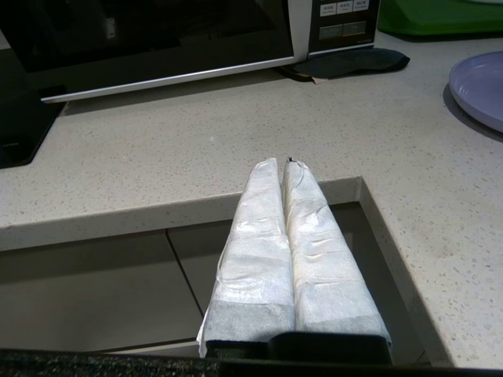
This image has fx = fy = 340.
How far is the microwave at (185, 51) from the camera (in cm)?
44.4
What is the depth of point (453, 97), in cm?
41.5
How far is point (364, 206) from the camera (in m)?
0.33
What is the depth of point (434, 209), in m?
0.30
